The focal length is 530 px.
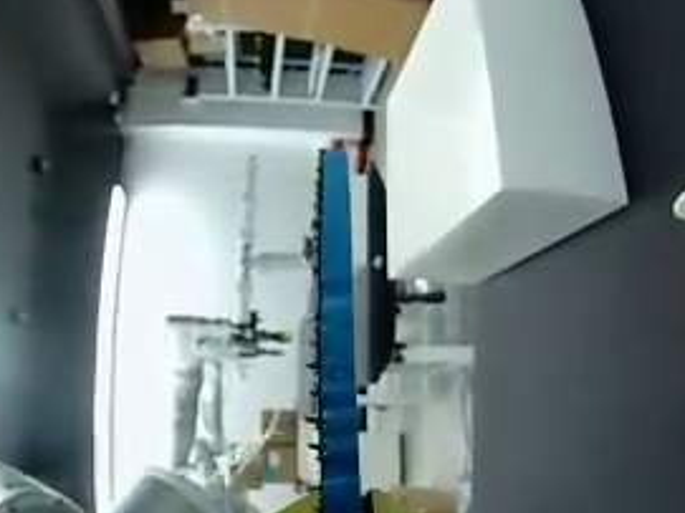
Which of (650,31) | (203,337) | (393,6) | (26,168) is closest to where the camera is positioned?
(650,31)

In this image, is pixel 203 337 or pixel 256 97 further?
pixel 256 97

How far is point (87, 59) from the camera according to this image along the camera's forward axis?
432.2 cm

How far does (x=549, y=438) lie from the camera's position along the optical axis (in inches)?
22.00

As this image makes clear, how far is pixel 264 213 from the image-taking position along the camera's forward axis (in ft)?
16.353

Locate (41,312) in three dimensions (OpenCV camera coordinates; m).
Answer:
(-2.789, 0.463, 4.389)

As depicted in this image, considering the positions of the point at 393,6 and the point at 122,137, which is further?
the point at 122,137

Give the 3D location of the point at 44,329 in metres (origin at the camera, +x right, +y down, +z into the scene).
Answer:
(-2.757, 0.624, 4.366)

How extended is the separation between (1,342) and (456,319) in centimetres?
364.2

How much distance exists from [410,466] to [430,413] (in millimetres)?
596

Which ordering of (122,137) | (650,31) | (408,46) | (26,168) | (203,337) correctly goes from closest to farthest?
1. (650,31)
2. (203,337)
3. (408,46)
4. (26,168)
5. (122,137)

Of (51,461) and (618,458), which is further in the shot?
(51,461)

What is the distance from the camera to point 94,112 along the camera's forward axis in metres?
4.904

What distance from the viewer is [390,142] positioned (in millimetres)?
817

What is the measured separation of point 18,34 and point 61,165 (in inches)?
64.35

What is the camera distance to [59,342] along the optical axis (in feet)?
14.353

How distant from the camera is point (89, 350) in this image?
4420 millimetres

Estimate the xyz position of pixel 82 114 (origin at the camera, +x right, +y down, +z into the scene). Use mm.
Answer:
(-2630, -1482, 4862)

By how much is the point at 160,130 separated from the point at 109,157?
1.870 ft

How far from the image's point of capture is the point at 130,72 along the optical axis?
5.006 m

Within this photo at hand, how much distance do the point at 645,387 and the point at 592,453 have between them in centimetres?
10.6

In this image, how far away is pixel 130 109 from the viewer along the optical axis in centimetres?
496.2

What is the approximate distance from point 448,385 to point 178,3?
3708 millimetres
